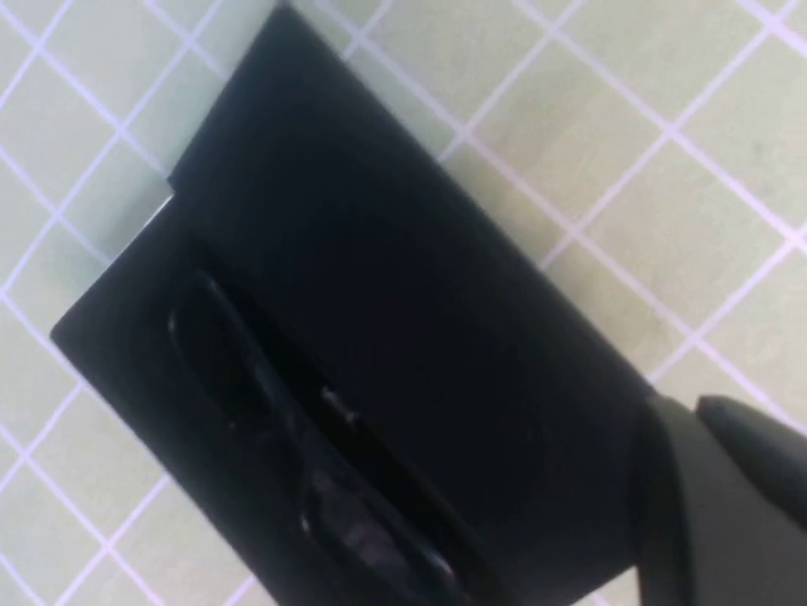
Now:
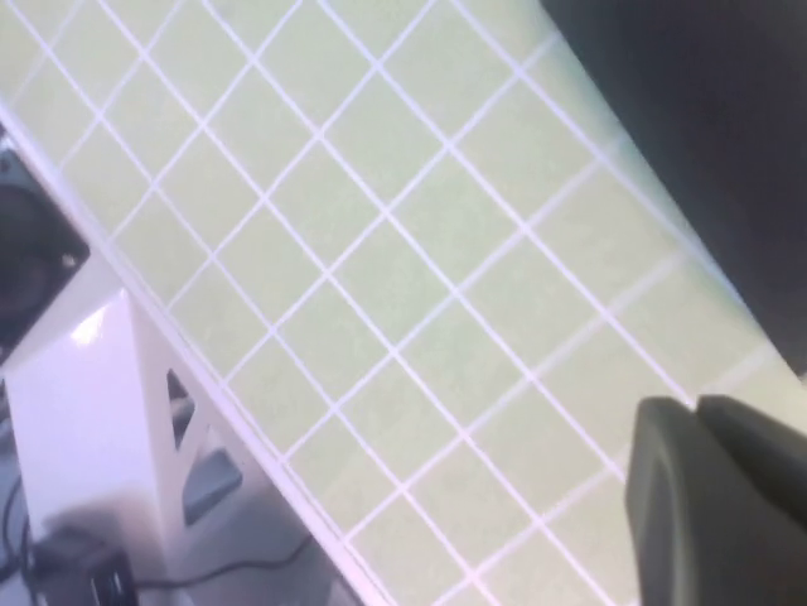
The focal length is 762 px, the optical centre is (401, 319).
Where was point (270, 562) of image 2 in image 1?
out of view
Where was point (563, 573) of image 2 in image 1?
out of view
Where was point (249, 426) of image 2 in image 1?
out of view
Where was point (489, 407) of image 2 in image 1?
out of view
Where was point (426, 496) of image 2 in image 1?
out of view
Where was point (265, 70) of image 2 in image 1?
out of view
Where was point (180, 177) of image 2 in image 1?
out of view
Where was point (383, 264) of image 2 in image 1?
out of view
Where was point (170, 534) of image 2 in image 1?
out of view
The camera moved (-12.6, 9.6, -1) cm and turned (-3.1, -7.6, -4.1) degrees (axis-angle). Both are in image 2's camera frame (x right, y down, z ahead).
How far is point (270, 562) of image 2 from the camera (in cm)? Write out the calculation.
Same point in image 1: out of view, so can't triangulate
Depth ~ 37.3 cm
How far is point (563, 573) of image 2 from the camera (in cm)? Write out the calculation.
Same point in image 1: out of view, so can't triangulate
Depth ~ 32.6 cm
